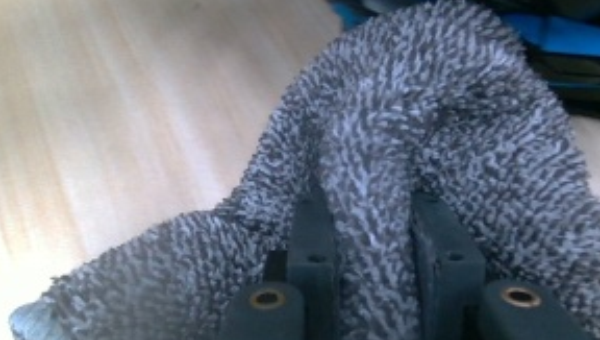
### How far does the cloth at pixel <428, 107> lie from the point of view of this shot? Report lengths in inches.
The cloth at pixel <428, 107> sits about 3.4 in away.

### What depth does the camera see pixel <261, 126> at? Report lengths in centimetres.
Around 14.3 cm.

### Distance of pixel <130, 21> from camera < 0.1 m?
Nope

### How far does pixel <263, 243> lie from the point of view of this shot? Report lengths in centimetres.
I'd estimate 9.3 cm.

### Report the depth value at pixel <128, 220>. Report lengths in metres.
Estimated at 0.140 m.

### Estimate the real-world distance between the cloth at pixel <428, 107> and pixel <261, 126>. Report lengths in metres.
That's roughly 0.067 m.

